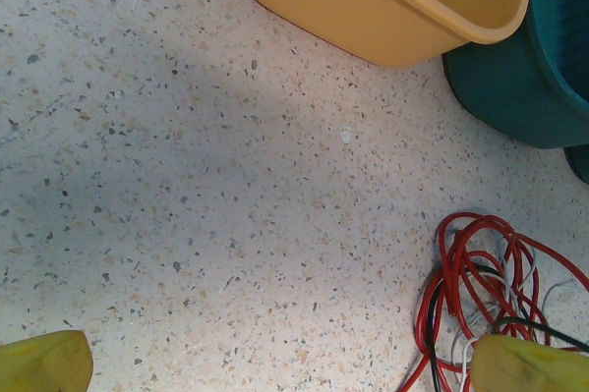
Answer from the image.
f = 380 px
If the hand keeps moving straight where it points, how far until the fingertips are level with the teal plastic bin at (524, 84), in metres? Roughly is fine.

0.17 metres

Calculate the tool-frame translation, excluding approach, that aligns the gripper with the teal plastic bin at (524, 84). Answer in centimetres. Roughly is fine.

Right: 14 centimetres / up: 4 centimetres

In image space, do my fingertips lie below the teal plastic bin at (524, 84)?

Yes

